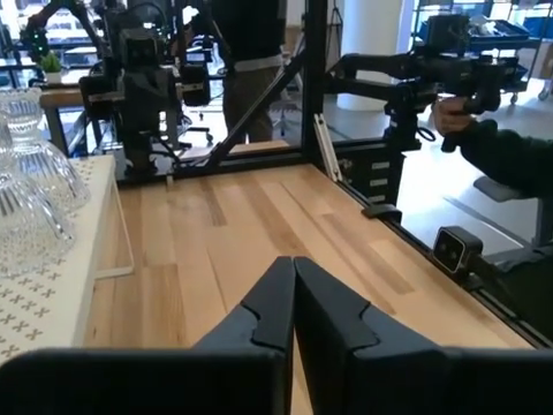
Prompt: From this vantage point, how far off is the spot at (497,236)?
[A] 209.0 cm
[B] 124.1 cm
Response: [A]

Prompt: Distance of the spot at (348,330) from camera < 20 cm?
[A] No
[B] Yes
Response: [B]

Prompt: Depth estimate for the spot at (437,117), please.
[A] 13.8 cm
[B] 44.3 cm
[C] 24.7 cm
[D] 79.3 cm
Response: [D]

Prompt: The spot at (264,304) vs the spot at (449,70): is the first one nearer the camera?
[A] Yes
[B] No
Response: [A]

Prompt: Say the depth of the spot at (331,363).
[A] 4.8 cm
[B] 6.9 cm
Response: [B]

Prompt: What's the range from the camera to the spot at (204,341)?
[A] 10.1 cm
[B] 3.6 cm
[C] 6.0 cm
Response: [C]

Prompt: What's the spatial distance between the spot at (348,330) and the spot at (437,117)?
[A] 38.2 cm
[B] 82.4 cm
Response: [B]

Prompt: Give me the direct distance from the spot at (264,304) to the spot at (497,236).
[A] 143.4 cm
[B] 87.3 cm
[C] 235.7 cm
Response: [C]

